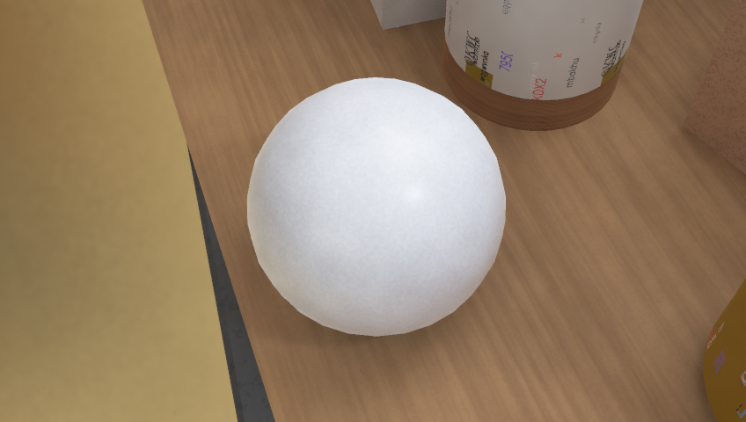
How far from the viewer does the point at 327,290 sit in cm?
19.9

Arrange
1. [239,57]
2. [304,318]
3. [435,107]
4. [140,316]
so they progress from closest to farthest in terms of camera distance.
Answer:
[435,107] → [304,318] → [239,57] → [140,316]

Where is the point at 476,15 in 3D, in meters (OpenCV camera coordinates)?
(0.031, -0.058, 0.254)

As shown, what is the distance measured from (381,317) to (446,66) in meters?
0.117

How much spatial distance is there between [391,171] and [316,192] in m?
0.018

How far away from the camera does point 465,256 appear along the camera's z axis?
200 millimetres

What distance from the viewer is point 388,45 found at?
0.304 metres

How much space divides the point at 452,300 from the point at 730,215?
10.6cm

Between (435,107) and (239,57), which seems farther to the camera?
(239,57)

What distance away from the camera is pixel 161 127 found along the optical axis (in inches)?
54.13

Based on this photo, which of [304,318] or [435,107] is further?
[304,318]

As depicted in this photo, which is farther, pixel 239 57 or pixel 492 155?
pixel 239 57

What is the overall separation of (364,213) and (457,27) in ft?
0.330

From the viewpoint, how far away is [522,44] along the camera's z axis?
9.88 inches

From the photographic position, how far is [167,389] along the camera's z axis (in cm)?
111.5

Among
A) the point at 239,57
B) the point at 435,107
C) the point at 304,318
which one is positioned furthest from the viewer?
the point at 239,57

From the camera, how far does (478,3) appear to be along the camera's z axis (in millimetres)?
250

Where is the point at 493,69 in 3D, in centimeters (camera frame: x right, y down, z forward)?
(3.7, -4.4, 26.4)

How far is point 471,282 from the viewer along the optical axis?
0.208 metres

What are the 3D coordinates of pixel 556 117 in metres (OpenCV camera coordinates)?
(0.059, -0.030, 0.275)

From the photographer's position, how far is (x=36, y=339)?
1160 mm

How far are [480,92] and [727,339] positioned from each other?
0.361 ft

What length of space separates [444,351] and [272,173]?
0.073 metres
